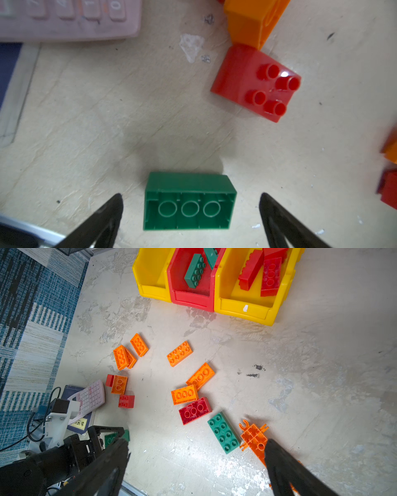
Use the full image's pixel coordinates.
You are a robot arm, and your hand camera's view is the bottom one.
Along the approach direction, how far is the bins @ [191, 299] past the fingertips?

0.292 meters

